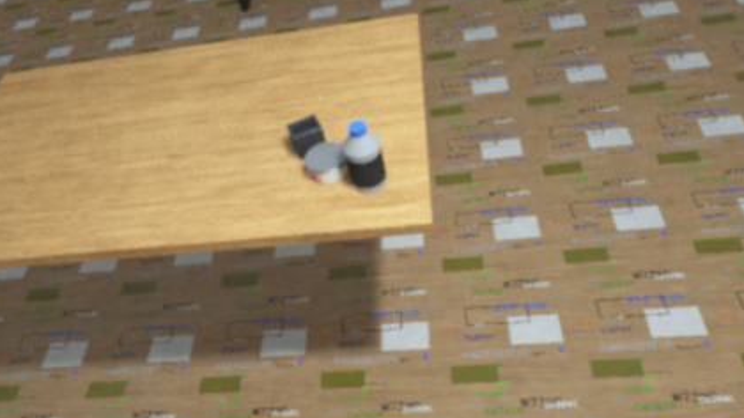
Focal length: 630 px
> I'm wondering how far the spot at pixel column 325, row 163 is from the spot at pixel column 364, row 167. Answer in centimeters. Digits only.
10
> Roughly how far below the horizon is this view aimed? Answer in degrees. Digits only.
48
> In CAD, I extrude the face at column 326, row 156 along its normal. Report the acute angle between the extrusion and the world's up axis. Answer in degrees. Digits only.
0
